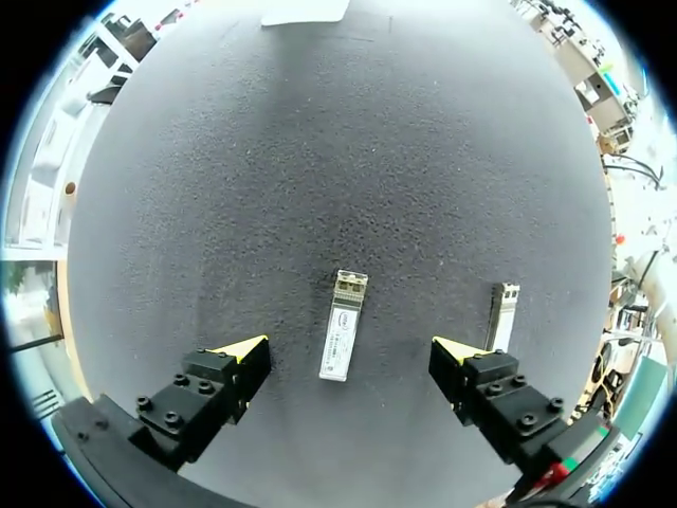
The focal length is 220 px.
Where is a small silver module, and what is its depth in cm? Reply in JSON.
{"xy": [351, 285], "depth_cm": 10.1}
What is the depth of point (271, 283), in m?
0.11
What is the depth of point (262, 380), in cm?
9.6
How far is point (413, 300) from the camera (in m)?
0.11
